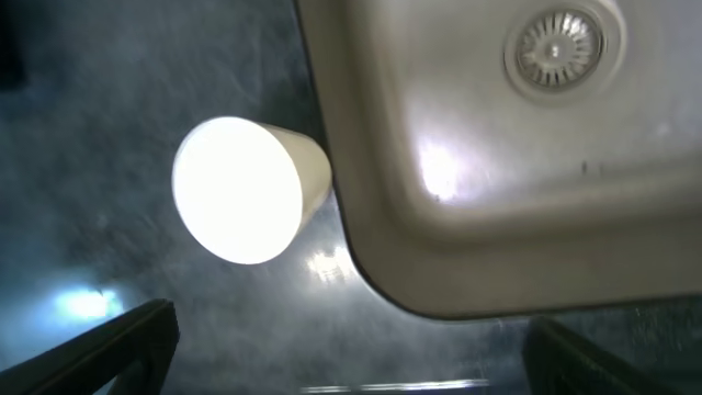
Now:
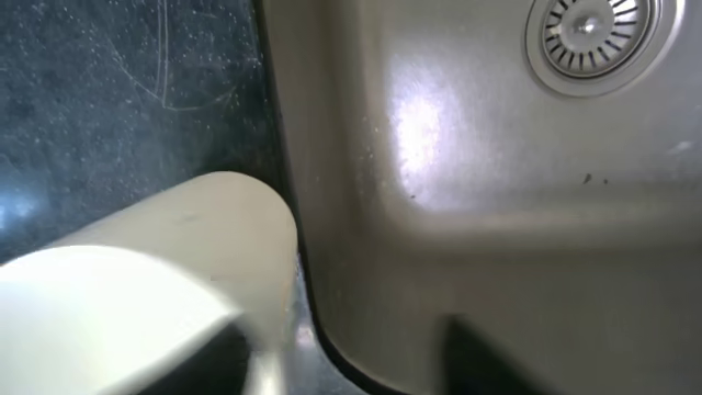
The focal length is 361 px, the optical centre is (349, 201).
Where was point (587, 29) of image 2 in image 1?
[554, 53]
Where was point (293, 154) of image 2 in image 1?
[328, 126]
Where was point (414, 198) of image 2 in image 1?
[437, 201]
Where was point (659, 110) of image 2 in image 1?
[631, 103]
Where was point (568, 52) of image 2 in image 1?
[544, 73]
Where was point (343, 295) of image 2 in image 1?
[375, 248]
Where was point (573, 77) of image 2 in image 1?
[554, 90]
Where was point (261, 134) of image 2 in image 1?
[309, 114]
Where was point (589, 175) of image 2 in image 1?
[585, 163]
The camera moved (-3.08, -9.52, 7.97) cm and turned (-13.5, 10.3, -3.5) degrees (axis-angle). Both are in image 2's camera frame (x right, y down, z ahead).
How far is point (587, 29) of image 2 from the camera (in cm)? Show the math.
In image 1: (554, 53)
Lens distortion: small
With the camera's turn undone = (554, 53) rotated by (13.5, -10.3, 3.5) degrees = (506, -28)
Parallax in x = 506 - 587 = -81 px
Pixels from centre = 506 - 349 = 157 px
Depth = (focal length · move right - pixels from centre · move ahead) / parallax = (361 · (-3.08) - 157 · 7.97) / (-81) = (-1111.88 - 1251.29) / (-81) = -2363.17 / (-81) = 29.2 cm
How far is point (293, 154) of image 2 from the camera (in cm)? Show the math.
In image 1: (328, 126)
Lens distortion: small
With the camera's turn undone = (328, 126) rotated by (13.5, -10.3, 3.5) degrees = (265, 24)
Parallax in y = 24 - 154 = -130 px
Pixels from centre = 24 - 201 = -177 px
Depth = (focal length · move down - pixels from centre · move ahead) / parallax = (361 · (-9.52) - (-177) · 7.97) / (-130) = (-3436.72 - (-1410.69)) / (-130) = -2026.03 / (-130) = 15.6 cm
